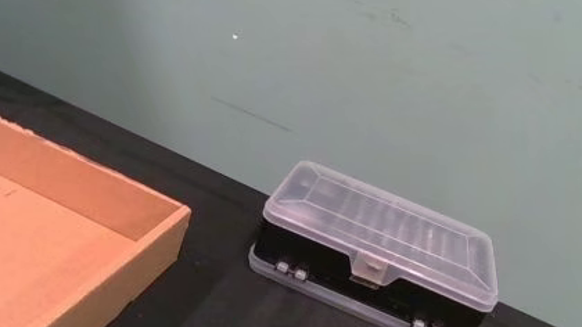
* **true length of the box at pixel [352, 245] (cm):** 15.0
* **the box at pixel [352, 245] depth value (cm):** 33.6
